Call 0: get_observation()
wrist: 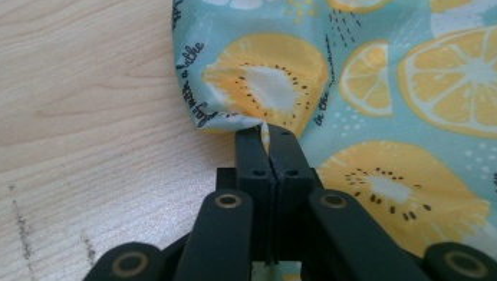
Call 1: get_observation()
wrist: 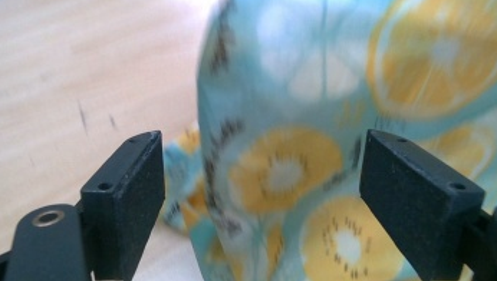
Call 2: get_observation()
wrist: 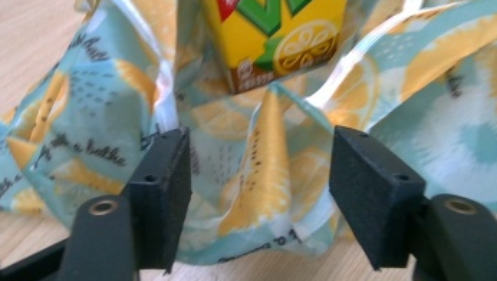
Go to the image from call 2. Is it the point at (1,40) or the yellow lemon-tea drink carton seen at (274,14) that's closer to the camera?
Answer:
the yellow lemon-tea drink carton seen at (274,14)
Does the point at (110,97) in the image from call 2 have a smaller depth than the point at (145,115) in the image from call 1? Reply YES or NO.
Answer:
YES
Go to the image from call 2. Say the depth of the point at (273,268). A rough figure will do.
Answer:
0.14m
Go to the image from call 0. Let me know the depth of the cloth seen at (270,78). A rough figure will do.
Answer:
0.10m
